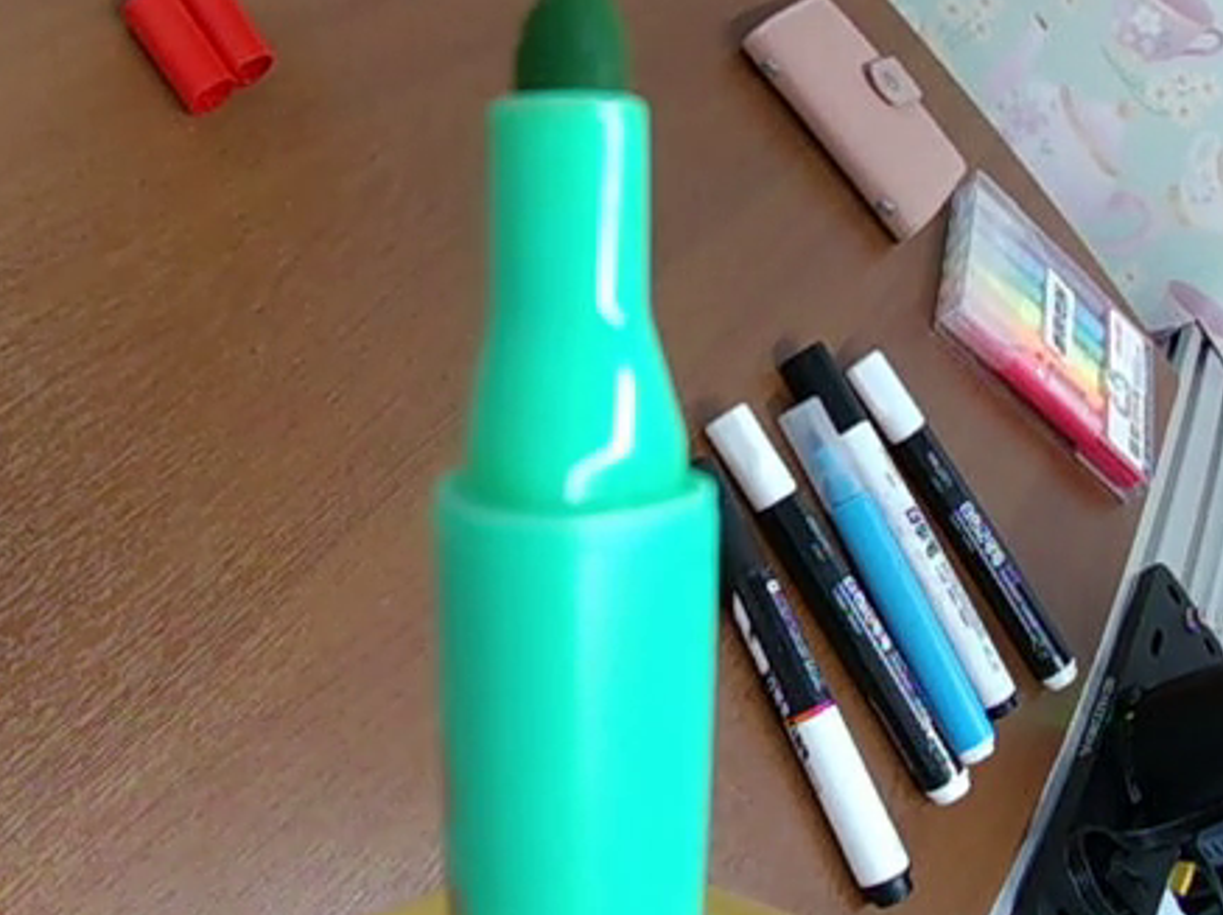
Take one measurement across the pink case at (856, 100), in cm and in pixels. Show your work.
Real span ≈ 10.8 cm
Endpoints: (781, 7), (942, 208)
Apparent span = √((942 − 781)² + (208 − 7)²) = 258 px
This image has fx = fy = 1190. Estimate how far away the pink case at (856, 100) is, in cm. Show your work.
Distance from the camera = focal length × real span / apparent span = 1190 × 10.8 / 258 = 49.8 cm
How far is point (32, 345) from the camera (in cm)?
25.6
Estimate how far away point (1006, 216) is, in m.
0.509
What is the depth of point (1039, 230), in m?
0.522
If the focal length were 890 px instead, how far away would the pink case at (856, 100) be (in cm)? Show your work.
Distance from the camera = focal length × real span / apparent span = 890 × 10.8 / 258 = 37.3 cm
